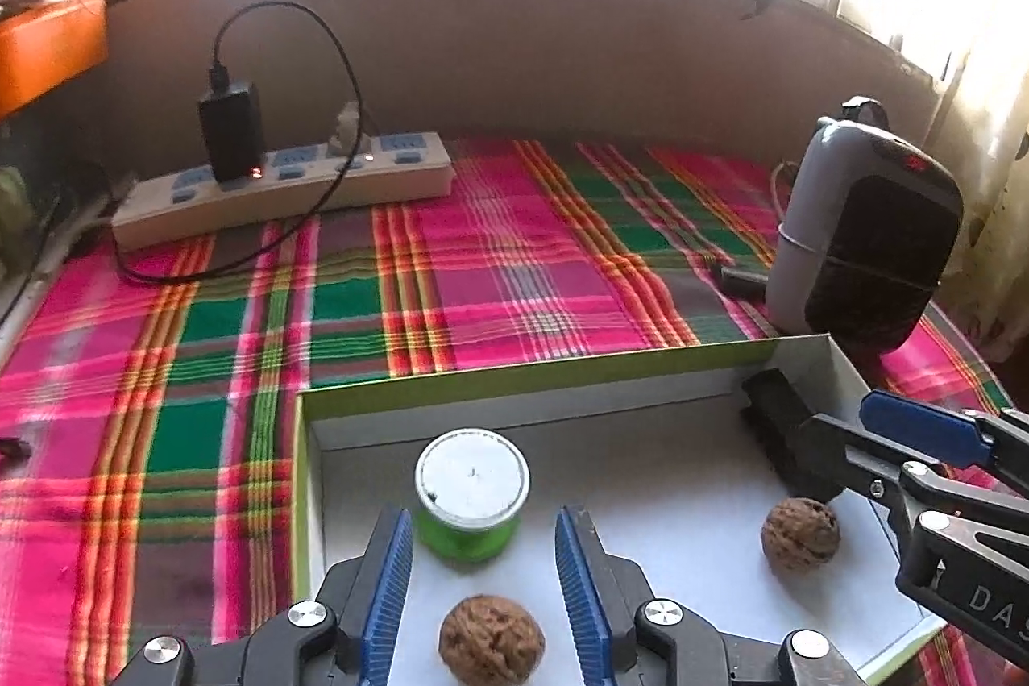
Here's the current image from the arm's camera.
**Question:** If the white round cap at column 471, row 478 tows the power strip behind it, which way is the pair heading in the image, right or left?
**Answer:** right

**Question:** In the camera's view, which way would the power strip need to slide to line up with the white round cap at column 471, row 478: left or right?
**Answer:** right

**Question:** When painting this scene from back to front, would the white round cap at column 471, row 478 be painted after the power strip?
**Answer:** yes

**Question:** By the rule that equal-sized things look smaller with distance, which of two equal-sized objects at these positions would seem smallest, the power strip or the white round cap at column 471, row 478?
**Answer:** the power strip

